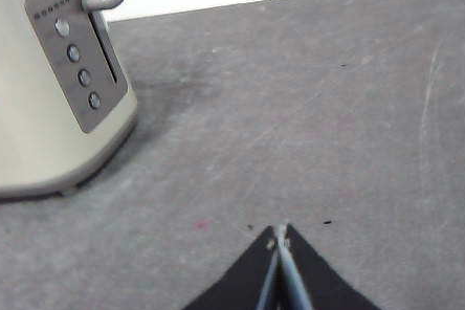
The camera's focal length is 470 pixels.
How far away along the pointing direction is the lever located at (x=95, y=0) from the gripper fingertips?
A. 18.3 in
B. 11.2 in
B. 11.2 in

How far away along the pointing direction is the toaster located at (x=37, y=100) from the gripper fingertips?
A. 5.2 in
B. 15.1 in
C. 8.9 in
C. 8.9 in

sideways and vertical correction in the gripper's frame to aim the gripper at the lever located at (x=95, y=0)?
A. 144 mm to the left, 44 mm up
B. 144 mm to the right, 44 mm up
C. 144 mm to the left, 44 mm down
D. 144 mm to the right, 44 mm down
A. 144 mm to the left, 44 mm up

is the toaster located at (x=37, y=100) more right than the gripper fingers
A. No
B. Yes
A. No

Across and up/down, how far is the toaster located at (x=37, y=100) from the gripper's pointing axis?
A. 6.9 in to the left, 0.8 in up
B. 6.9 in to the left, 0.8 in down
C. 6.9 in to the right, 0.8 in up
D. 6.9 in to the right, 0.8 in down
B. 6.9 in to the left, 0.8 in down

